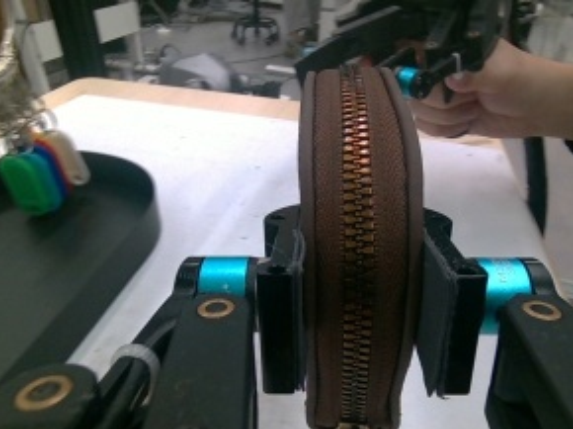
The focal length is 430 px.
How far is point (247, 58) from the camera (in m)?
2.845
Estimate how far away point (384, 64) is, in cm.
28.2
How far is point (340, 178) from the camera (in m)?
0.090
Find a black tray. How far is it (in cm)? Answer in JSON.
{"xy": [12, 277], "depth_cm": 26.5}
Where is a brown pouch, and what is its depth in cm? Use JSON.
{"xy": [360, 172], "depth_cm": 9.0}
